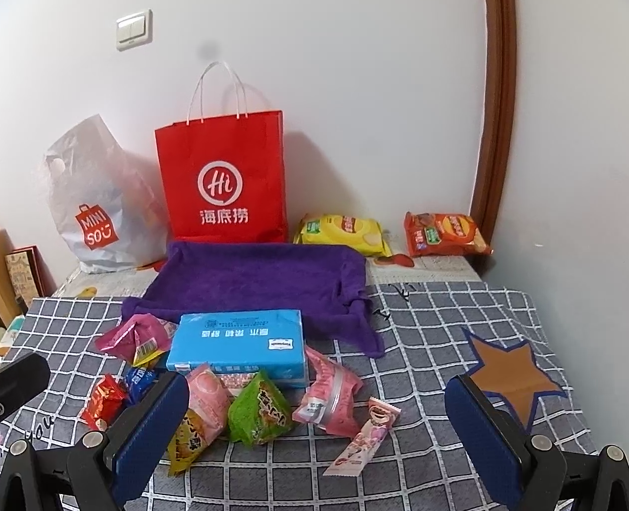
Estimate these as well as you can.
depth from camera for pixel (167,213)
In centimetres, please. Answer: 60.1 centimetres.
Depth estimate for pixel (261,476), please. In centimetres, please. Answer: 22.9 centimetres.
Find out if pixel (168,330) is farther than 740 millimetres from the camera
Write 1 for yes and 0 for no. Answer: 0
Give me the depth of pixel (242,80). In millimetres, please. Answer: 543 millimetres.
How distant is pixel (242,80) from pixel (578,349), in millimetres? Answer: 809 millimetres.
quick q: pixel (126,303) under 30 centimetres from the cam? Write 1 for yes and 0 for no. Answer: 0
